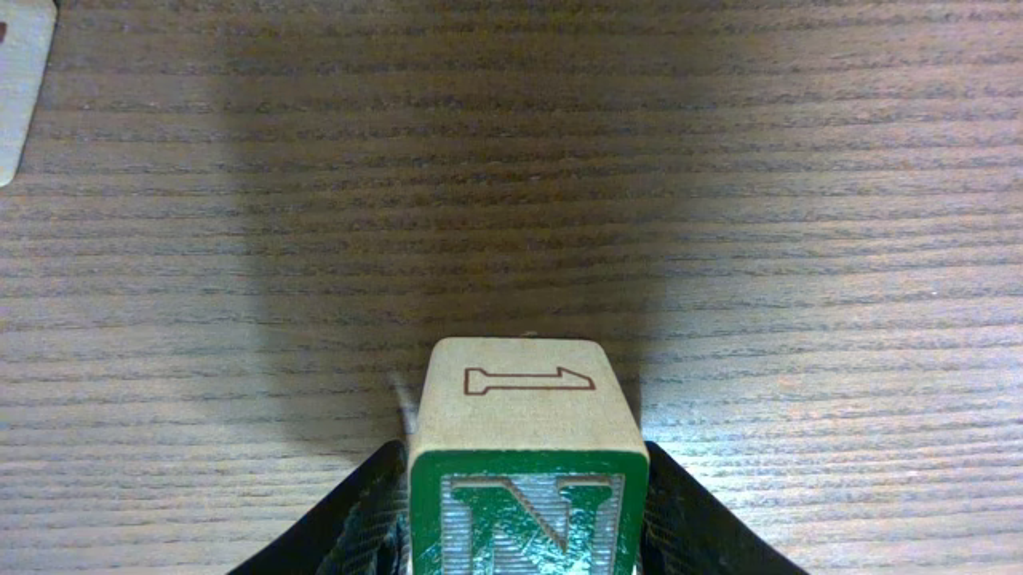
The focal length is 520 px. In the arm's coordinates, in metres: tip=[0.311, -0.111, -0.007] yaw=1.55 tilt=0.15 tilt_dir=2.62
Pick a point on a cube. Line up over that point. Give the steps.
Cube: pixel (528, 456)
Going straight down, the gripper lands at: (508, 457)
Error right in the picture ~ 0.001 m
Error up in the picture ~ 0.022 m
Picture right, in the arm's axes = (cos(yaw), sin(yaw)) = (cos(1.55), sin(1.55)) = (0.021, 1.000)
Picture up, in the arm's axes = (-sin(yaw), cos(yaw)) = (-1.000, 0.021)
Move = error right * picture right + error up * picture up = 0.001 * (0.021, 1.000) + 0.022 * (-1.000, 0.021) = (-0.022, 0.001) m
Target = tip + move = (0.311, -0.111) + (-0.022, 0.001) = (0.289, -0.110) m
Distance to move = sqrt((-0.022)**2 + 0.001**2) = 0.022 m
Already lined up (within 0.02 m)? 0.022 >= 0.02, so no
